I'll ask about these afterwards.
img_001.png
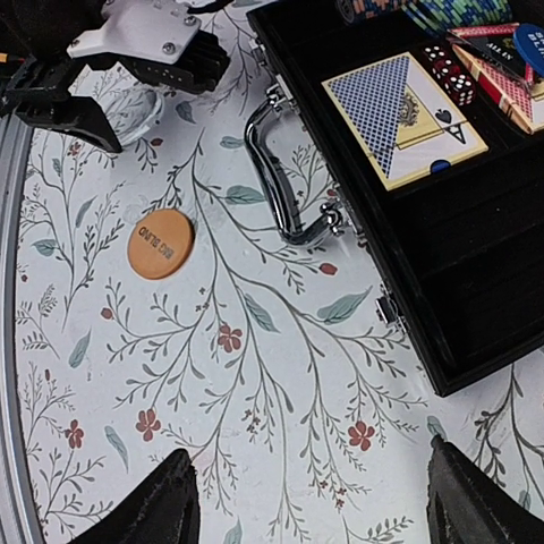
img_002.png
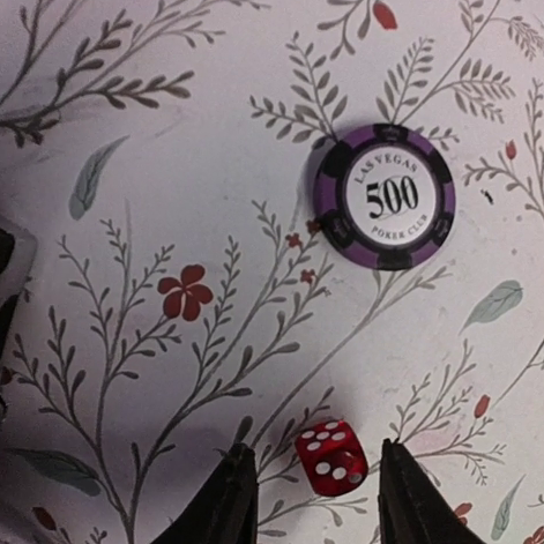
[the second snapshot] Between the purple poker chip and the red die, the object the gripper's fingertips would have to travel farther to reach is the purple poker chip.
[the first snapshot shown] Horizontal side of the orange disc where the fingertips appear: right
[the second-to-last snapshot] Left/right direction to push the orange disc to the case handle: right.
